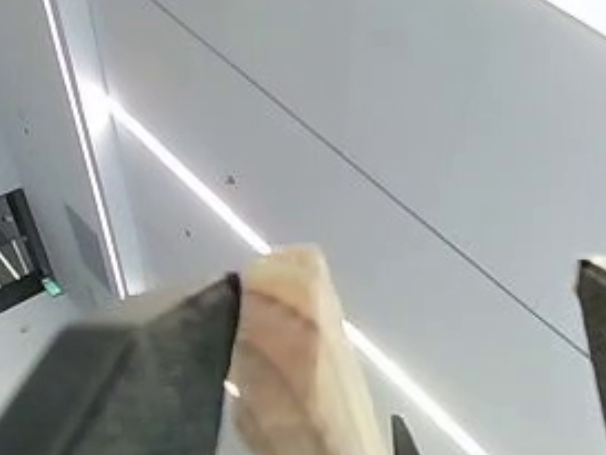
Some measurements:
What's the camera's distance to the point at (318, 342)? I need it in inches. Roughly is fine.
5 inches
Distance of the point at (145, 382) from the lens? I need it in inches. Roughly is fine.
3 inches
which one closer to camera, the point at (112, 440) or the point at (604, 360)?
the point at (112, 440)
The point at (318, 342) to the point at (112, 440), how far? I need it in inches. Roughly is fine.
2 inches
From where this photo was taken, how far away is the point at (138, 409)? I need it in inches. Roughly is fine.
3 inches
